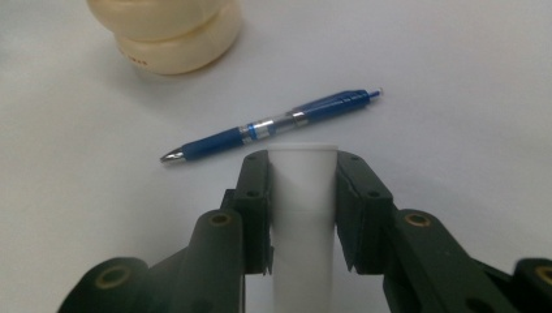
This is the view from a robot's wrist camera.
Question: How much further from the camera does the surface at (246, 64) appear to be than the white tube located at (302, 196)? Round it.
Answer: 13 cm, approximately.

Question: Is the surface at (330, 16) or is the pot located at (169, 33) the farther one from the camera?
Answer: The farther one is the surface at (330, 16).

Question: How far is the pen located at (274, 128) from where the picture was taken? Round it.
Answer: That's 18 cm.

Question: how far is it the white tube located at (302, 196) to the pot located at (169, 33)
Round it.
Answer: Looks like 16 cm.

